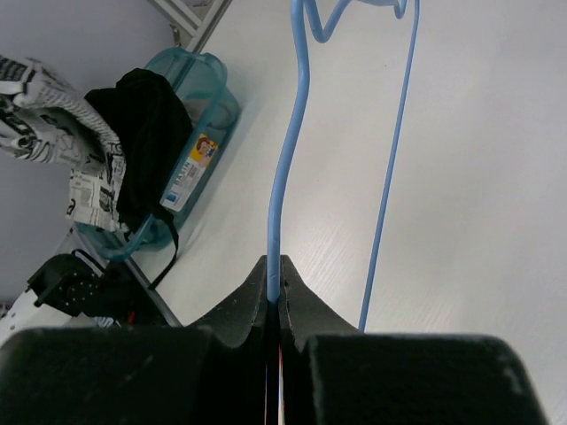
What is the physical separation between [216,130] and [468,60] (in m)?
0.355

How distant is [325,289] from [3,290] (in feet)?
2.427

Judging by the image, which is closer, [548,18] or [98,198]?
[548,18]

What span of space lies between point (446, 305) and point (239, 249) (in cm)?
28.0

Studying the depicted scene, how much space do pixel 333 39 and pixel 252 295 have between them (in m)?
0.522

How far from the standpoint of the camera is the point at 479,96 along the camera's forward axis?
15.01 inches

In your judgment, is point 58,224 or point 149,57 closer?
point 149,57

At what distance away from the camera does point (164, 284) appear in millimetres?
569

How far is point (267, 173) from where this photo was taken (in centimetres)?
51.8

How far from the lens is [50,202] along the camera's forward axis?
0.728 meters

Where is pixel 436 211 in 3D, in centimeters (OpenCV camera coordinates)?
(16.4, -0.5, 37.1)

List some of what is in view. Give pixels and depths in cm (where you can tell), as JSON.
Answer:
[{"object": "trousers", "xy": [62, 106], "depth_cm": 44.3}, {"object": "teal basket", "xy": [208, 88]}]

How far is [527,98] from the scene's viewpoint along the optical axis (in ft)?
1.161

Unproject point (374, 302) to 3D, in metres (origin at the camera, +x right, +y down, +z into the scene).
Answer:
(0.099, 0.095, 0.379)

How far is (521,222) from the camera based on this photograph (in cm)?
32.6

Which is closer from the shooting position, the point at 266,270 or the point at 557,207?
the point at 266,270

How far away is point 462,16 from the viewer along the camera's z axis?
420 millimetres

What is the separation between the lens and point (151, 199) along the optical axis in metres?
0.486
